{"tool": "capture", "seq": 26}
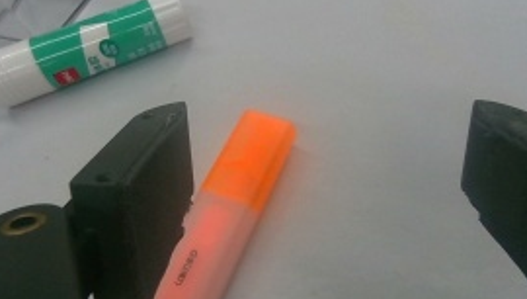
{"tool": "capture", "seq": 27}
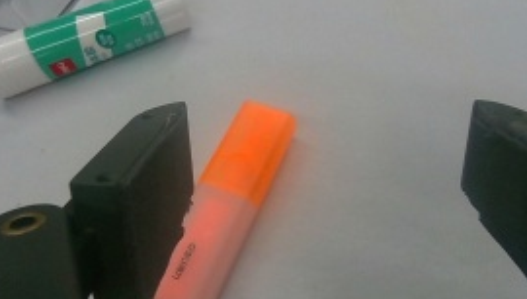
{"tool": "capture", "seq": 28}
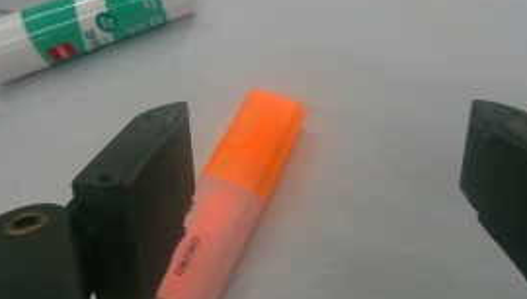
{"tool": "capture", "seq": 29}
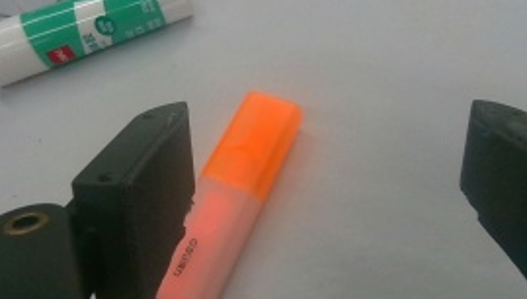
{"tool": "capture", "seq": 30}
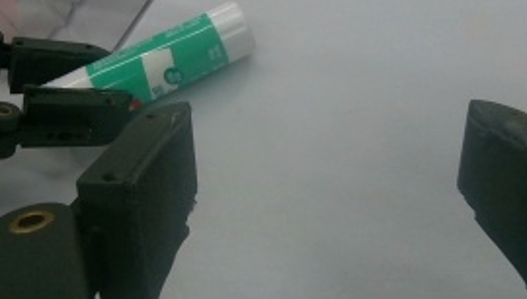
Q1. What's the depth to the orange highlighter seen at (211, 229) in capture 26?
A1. 15.0 centimeters.

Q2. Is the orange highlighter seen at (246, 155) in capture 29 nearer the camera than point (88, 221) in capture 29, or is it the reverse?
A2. Point (88, 221) in capture 29.

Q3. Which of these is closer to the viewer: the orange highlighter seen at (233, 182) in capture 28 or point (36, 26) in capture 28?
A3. The orange highlighter seen at (233, 182) in capture 28.

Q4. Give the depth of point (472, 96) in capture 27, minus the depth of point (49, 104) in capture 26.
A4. -3.3 centimeters.

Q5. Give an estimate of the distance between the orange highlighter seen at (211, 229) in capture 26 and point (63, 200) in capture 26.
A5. 7.2 centimeters.

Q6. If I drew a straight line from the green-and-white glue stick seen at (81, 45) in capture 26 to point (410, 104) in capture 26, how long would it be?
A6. 15.3 centimeters.

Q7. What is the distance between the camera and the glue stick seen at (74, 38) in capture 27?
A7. 19.5 centimeters.

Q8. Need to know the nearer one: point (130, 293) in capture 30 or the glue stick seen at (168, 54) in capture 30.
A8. Point (130, 293) in capture 30.

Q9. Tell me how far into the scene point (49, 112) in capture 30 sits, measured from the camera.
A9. 16.6 centimeters.

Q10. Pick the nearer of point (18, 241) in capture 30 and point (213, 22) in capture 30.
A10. Point (18, 241) in capture 30.

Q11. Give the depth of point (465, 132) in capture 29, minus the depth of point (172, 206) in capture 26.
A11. 7.3 centimeters.

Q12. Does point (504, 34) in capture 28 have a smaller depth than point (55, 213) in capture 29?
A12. No.

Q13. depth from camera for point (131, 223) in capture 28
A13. 7.1 centimeters.

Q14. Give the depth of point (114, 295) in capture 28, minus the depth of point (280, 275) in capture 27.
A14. -7.6 centimeters.

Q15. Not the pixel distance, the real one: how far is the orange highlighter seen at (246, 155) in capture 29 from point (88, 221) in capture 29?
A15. 8.4 centimeters.

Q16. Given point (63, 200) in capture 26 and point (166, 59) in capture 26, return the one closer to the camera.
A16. Point (63, 200) in capture 26.

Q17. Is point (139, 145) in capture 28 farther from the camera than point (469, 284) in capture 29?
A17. No.

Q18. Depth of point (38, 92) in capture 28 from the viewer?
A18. 19.7 centimeters.

